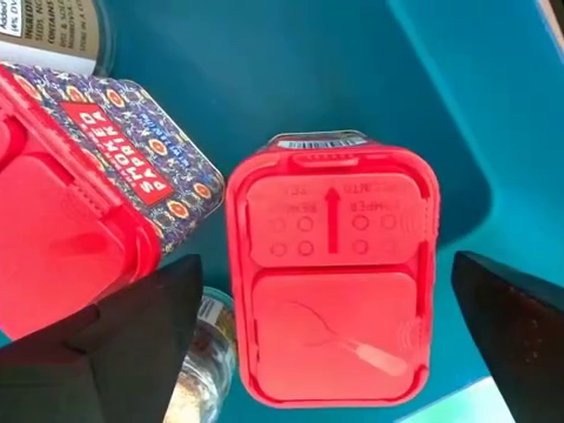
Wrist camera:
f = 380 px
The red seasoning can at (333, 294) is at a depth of 3.6 inches.
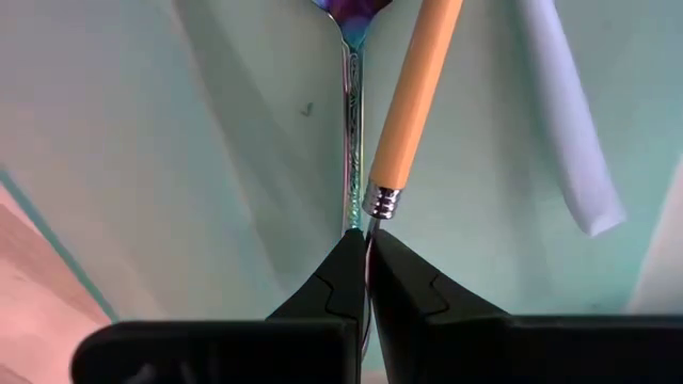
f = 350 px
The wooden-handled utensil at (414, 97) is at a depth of 3.4 inches.
